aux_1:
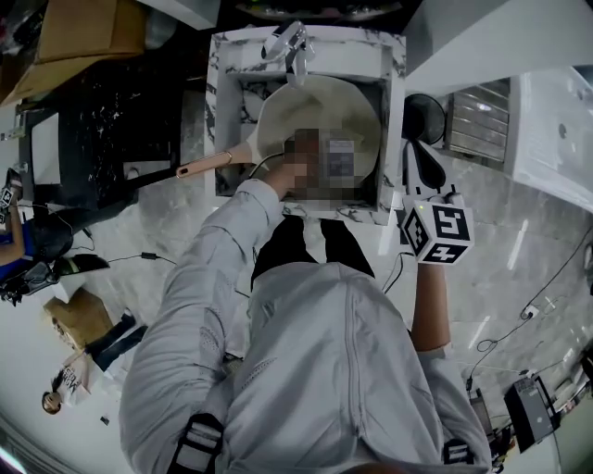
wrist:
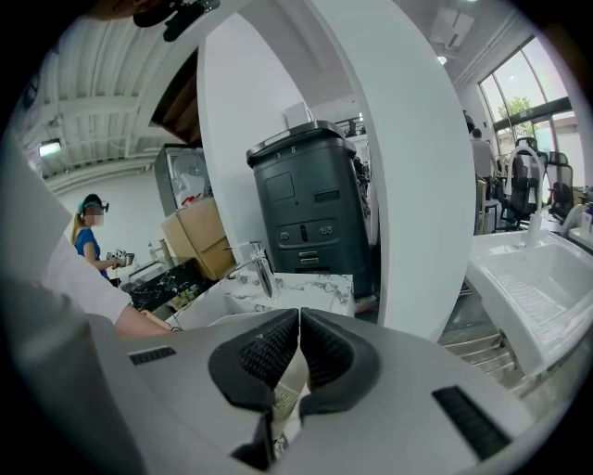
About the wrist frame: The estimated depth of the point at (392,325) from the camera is 34 centimetres.
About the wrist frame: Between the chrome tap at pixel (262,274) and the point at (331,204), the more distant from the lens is the point at (331,204).
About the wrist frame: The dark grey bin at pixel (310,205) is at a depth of 66 centimetres.
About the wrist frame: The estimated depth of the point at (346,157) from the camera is 59 centimetres.
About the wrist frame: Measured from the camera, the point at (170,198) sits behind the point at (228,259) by 31 centimetres.
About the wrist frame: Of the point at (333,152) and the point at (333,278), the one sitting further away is the point at (333,152).
